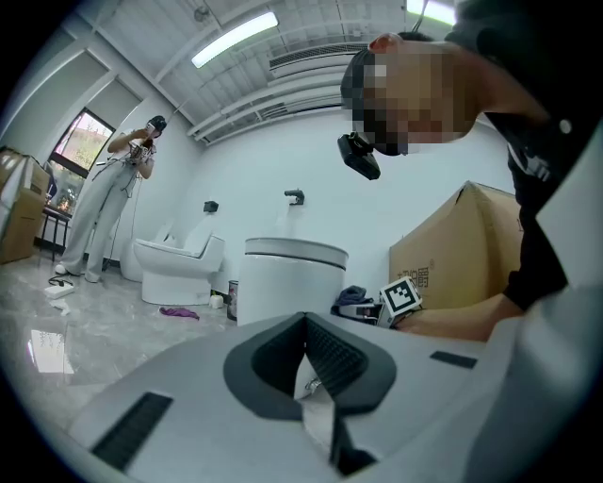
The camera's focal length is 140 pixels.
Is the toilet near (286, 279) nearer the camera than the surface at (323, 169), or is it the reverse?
toilet near (286, 279)
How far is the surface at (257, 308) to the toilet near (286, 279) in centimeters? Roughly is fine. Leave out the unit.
10
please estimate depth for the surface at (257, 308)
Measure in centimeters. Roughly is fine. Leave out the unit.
30
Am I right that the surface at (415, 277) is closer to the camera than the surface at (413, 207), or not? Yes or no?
Yes
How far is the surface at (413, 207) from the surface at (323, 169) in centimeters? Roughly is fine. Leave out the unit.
88
